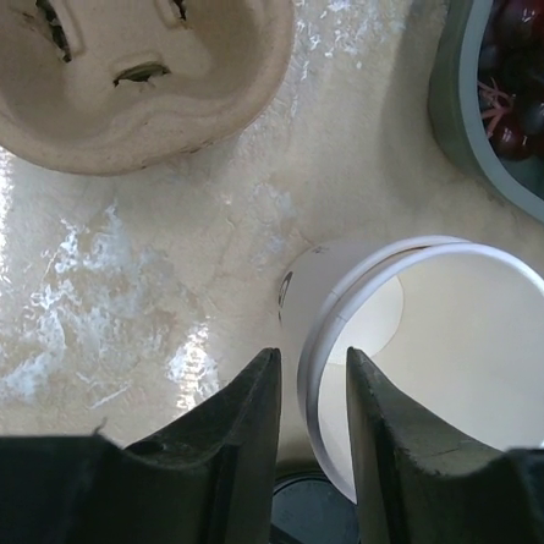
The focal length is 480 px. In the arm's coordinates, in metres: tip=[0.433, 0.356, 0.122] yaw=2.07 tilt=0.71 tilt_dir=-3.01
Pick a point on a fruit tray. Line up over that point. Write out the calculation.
Fruit tray: at (507, 182)
Where the gripper would land: (255, 291)
Offset right in the picture ~ 0.098 m
Offset up in the picture ~ 0.054 m
Picture right, in the arm's axes = (cos(yaw), sin(yaw)) = (cos(2.07), sin(2.07)) = (-0.479, 0.878)
Picture up, in the arm's axes = (-sin(yaw), cos(yaw)) = (-0.878, -0.479)
Move = offset right * picture right + offset up * picture up = 0.098 * (-0.479, 0.878) + 0.054 * (-0.878, -0.479) = (-0.094, 0.060) m
Goal = tip + move = (0.433, 0.356) + (-0.094, 0.060) = (0.339, 0.416) m
Length of the move = sqrt((-0.094)**2 + 0.060**2) = 0.112 m
Already lined up (within 0.02 m)? 0.112 >= 0.02, so no
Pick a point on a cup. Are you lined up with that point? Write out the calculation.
Cup: at (452, 317)
Where the gripper would land: (255, 291)
Offset right in the picture ~ 0.065 m
Offset up in the picture ~ 0.001 m
Picture right, in the arm's axes = (cos(yaw), sin(yaw)) = (cos(2.07), sin(2.07)) = (-0.479, 0.878)
Picture up, in the arm's axes = (-sin(yaw), cos(yaw)) = (-0.878, -0.479)
Move = offset right * picture right + offset up * picture up = 0.065 * (-0.479, 0.878) + 0.001 * (-0.878, -0.479) = (-0.032, 0.057) m
Goal = tip + move = (0.433, 0.356) + (-0.032, 0.057) = (0.401, 0.413) m
Length of the move = sqrt((-0.032)**2 + 0.057**2) = 0.065 m
Lined up (within 0.02 m)? 0.065 >= 0.02, so no
